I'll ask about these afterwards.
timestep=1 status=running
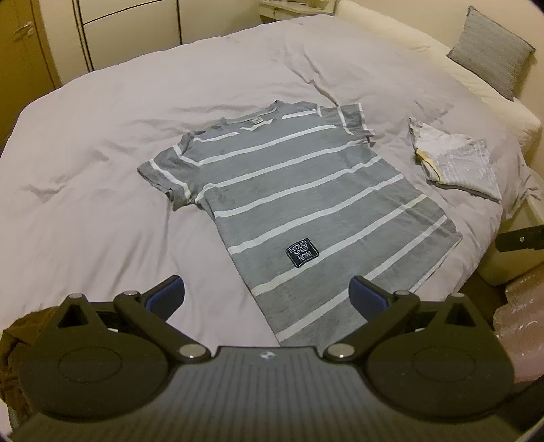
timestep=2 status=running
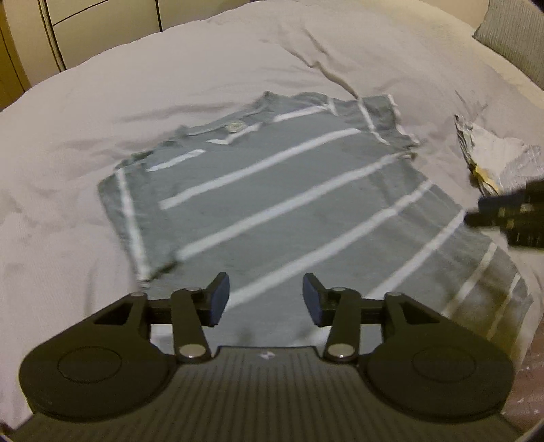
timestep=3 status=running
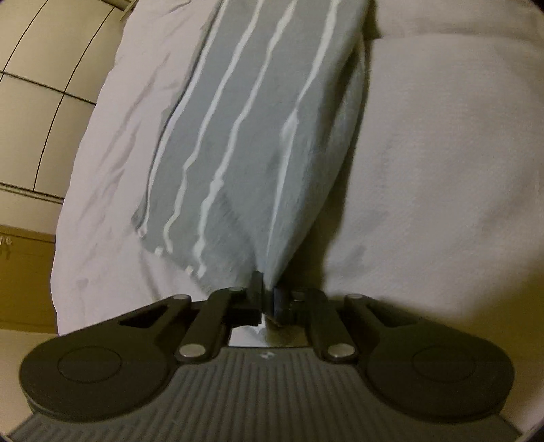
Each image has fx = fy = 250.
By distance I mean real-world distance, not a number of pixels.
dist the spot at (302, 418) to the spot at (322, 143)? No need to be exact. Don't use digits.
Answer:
Thirteen centimetres.
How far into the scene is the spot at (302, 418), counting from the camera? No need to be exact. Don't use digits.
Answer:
Four centimetres.
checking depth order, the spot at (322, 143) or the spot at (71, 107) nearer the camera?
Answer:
The spot at (322, 143).
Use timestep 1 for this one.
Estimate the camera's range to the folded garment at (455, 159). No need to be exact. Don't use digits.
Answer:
Sixty centimetres.
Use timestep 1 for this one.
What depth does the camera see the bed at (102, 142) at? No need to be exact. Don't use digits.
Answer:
Fifty-four centimetres.
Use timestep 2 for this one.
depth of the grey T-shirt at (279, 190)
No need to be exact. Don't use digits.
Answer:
Thirty-two centimetres.
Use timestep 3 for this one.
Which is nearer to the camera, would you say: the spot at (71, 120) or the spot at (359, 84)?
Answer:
The spot at (359, 84).
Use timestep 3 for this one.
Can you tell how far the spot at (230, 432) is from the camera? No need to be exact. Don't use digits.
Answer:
Four centimetres.
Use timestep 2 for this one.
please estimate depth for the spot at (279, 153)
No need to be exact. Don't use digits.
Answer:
Thirty-six centimetres.
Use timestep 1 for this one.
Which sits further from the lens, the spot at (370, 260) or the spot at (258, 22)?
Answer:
The spot at (258, 22).
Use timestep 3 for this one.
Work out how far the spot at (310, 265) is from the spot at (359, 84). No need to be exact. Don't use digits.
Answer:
Twelve centimetres.
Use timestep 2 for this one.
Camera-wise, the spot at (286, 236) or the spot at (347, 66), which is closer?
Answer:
The spot at (286, 236).
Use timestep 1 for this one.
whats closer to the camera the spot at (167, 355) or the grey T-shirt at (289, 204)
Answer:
The spot at (167, 355).
